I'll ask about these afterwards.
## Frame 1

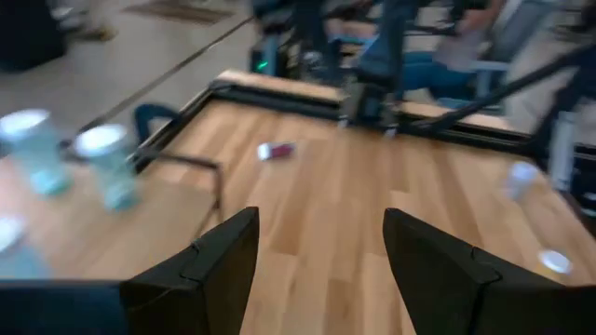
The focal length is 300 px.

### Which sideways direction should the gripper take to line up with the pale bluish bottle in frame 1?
Left

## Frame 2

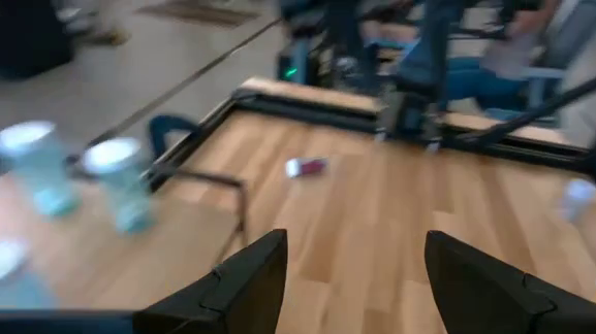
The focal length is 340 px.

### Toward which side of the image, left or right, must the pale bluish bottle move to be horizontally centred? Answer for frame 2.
Right

